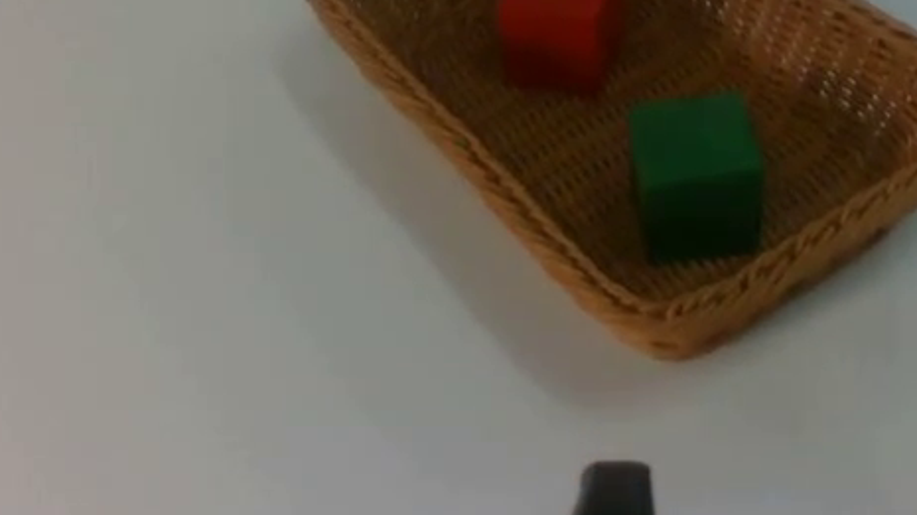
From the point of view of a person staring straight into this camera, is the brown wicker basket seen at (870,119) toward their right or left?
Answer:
Left
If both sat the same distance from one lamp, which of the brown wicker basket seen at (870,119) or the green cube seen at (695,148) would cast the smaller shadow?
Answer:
The green cube
